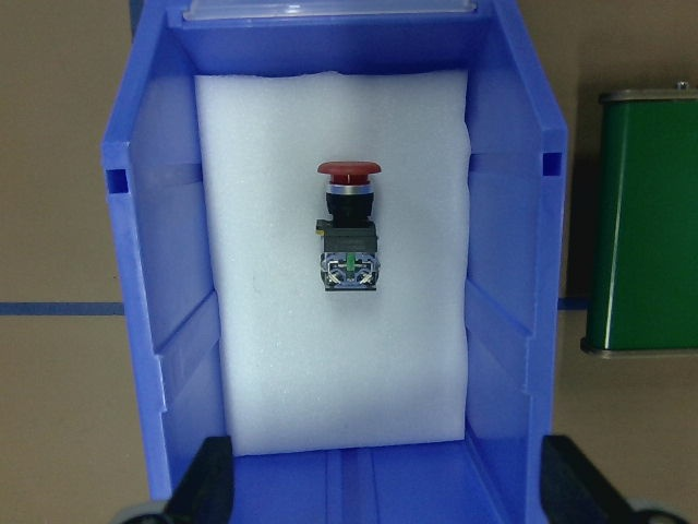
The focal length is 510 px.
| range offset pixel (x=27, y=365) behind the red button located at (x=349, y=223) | 7.1 cm |
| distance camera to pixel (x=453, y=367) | 35.6 cm |
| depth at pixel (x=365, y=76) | 31.6 cm |
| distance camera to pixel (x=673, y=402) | 40.5 cm |
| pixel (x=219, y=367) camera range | 34.8 cm |
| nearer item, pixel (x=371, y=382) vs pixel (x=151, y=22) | pixel (x=151, y=22) |
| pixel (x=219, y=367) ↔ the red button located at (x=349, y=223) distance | 13.7 cm |
